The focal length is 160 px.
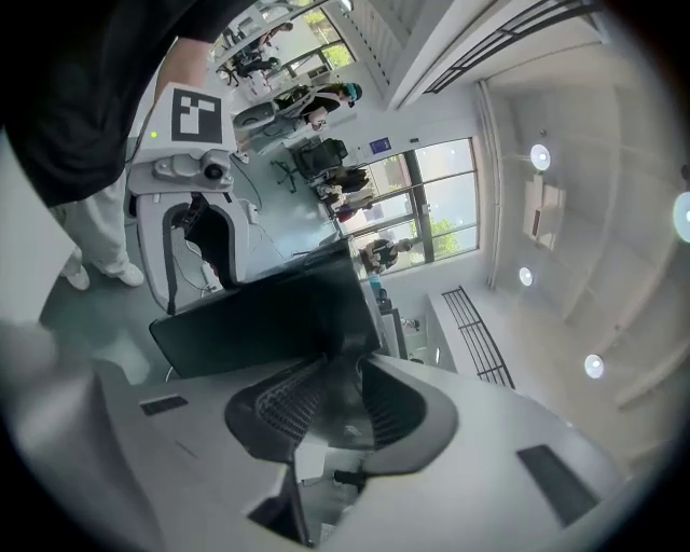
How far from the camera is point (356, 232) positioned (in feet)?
16.320

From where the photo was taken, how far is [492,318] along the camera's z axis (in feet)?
12.895

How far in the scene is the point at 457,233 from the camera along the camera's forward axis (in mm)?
4584

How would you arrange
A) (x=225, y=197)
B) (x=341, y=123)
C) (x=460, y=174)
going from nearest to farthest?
(x=225, y=197) → (x=341, y=123) → (x=460, y=174)

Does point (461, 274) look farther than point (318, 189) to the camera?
Yes

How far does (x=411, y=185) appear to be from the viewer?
396.4 cm

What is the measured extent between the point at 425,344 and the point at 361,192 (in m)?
6.137

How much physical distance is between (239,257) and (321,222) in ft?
12.941

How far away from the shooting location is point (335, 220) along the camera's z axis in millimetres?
4560

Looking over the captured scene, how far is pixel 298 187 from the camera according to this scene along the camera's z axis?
3.055 metres

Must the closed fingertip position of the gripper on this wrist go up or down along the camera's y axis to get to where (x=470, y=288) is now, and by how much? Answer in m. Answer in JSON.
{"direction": "down", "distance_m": 0.492}

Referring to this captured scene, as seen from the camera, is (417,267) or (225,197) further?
(417,267)

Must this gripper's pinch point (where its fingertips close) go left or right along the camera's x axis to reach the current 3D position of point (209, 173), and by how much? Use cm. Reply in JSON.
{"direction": "left", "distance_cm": 12.6}

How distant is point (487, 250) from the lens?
439.3 cm

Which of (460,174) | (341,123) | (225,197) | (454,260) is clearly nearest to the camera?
(225,197)

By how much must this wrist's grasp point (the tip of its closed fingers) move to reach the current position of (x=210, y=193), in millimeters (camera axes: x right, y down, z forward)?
(-135, -139, 30)

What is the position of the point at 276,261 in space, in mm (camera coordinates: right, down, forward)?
(-825, -152, 1933)

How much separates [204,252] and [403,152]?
4.732 meters

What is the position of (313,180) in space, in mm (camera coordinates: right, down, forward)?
(-722, -2249, 3590)

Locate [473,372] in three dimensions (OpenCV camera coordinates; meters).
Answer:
(3.413, 2.585, 3.185)

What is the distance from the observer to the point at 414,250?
16.652ft

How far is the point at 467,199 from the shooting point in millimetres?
3963

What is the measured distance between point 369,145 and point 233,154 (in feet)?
10.286

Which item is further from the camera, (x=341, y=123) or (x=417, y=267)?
(x=417, y=267)

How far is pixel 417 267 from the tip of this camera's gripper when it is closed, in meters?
5.661

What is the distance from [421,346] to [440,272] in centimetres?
320.1

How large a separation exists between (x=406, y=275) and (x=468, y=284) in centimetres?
251.0
